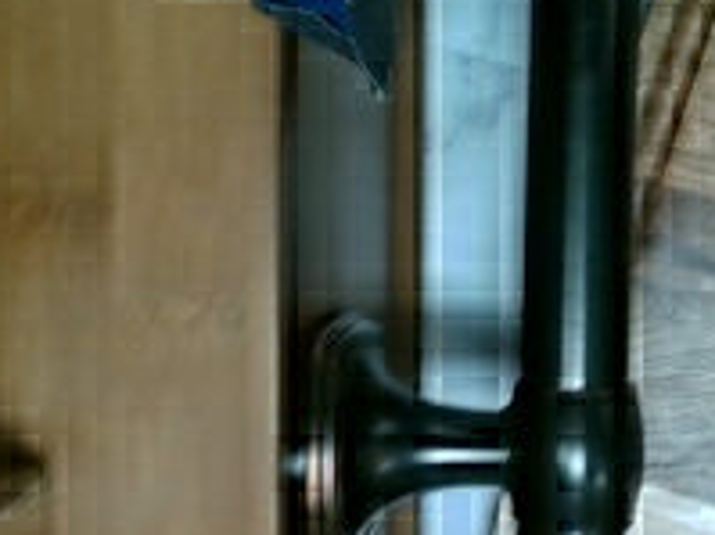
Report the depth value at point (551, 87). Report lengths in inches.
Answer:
~8.3 in
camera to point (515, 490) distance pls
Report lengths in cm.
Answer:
~21.5 cm
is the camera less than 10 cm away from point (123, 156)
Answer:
no
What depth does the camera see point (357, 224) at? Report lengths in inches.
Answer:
~9.6 in
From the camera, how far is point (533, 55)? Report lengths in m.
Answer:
~0.213 m
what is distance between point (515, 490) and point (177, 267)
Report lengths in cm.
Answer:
~8.2 cm
